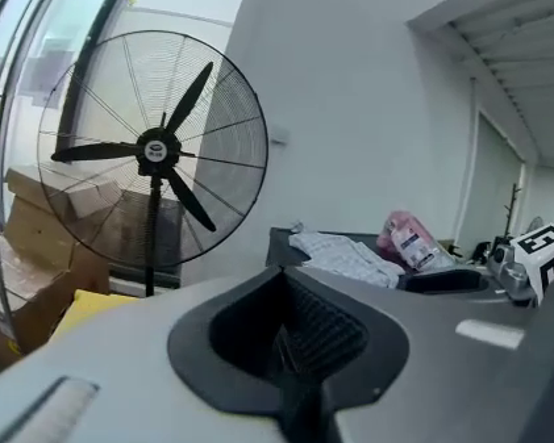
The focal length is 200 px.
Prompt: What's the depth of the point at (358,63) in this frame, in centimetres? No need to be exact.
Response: 85

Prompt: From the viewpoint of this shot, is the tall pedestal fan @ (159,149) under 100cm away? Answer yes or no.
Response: yes

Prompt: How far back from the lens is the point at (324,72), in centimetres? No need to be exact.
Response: 83

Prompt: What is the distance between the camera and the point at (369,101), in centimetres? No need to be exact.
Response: 94

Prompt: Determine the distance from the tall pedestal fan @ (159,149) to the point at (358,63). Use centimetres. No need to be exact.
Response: 113

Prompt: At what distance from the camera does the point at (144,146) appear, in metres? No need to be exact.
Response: 0.47

